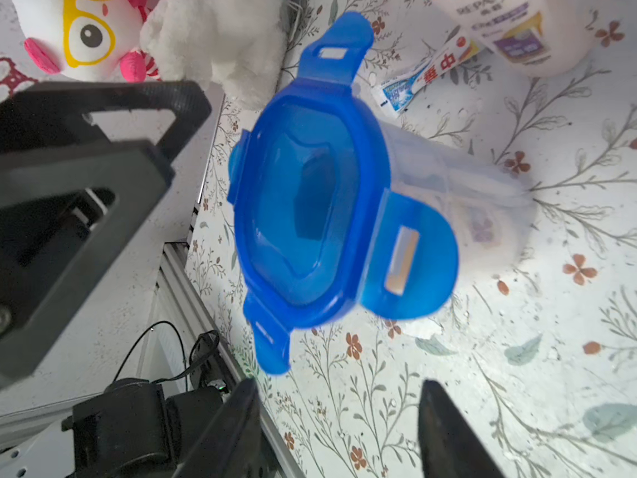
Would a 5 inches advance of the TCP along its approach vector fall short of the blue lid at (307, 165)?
no
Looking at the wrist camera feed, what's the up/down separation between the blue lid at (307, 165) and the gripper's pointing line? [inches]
up by 1.4 inches
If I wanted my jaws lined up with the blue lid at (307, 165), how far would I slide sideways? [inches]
left by 0.5 inches
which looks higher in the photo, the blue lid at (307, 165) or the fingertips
the blue lid at (307, 165)
